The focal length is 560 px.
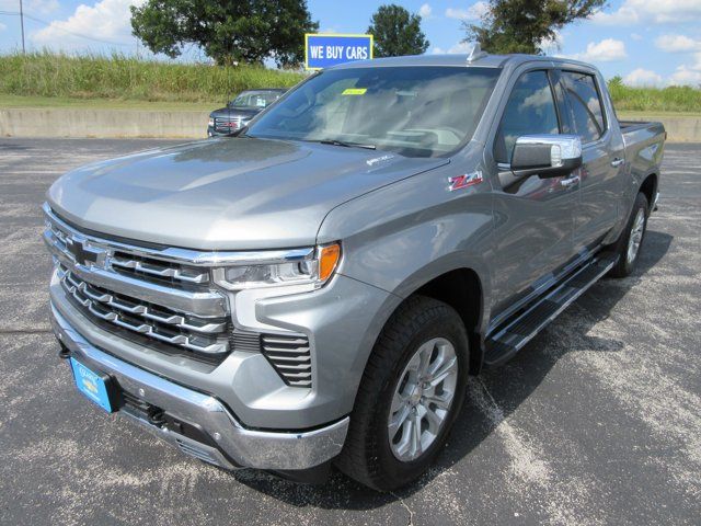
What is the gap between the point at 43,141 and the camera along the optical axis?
54.4ft

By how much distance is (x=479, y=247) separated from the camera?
8.48 ft

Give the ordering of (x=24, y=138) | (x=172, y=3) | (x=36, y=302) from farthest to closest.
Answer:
(x=172, y=3)
(x=24, y=138)
(x=36, y=302)

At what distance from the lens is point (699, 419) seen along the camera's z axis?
309cm

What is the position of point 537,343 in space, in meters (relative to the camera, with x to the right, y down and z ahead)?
(1.34, 0.58, 4.00)

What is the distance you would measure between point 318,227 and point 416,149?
112cm

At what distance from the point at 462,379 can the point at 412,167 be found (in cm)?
105

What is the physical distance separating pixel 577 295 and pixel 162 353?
2.88m

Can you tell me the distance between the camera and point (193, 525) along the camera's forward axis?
229 cm

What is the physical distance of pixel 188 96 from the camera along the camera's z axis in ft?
78.2

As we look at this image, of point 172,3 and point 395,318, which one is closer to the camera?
point 395,318

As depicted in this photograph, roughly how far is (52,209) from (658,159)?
544cm

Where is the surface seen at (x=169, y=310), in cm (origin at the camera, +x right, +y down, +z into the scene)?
(-66, 17, 203)

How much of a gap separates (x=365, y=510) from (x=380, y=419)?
20.0 inches

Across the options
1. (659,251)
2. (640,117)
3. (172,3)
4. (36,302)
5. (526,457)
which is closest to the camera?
(526,457)

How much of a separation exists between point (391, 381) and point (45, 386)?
7.62 ft

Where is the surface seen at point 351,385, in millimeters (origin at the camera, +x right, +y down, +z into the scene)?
(2, 434, 1979)

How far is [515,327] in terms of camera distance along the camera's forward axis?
10.8 feet

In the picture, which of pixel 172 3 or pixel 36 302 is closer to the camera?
pixel 36 302

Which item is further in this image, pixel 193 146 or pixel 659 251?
pixel 659 251

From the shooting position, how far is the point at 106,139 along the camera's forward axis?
1756 centimetres

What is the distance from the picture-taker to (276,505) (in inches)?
94.7

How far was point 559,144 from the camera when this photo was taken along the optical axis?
2.69 meters
